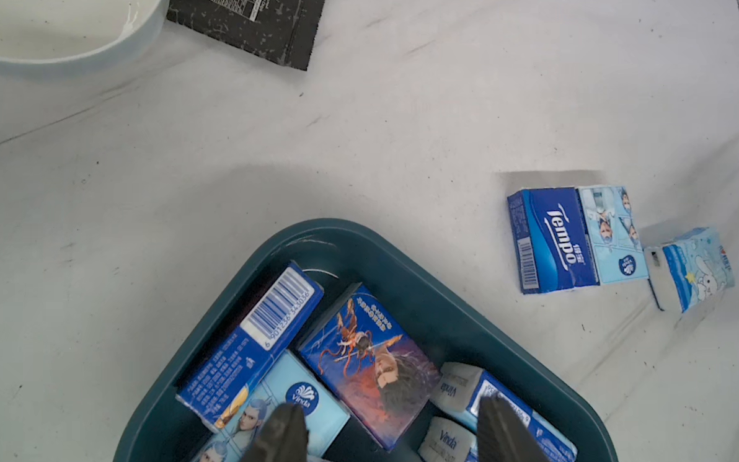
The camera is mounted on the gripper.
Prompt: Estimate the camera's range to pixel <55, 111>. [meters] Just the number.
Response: 0.241

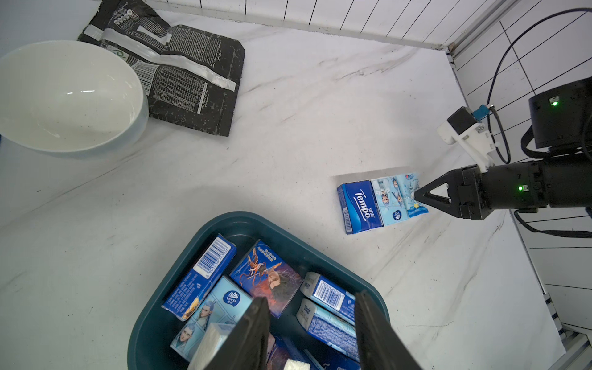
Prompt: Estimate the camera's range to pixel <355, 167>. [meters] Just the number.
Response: 0.365

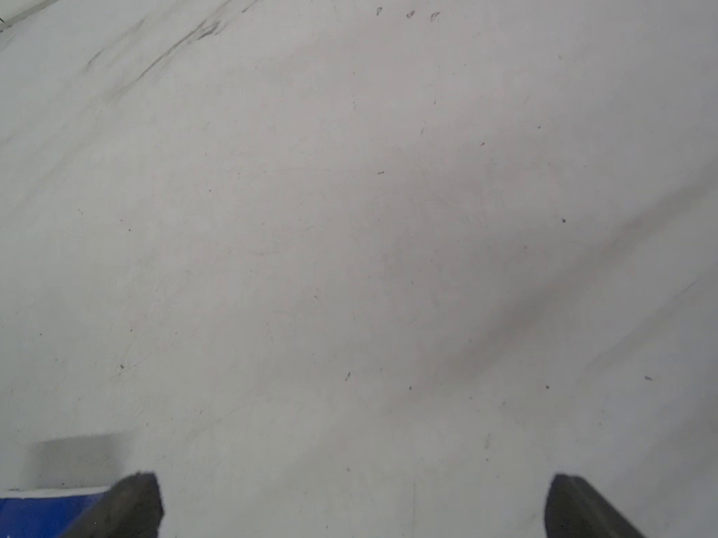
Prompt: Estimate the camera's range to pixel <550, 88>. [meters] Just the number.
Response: 0.200

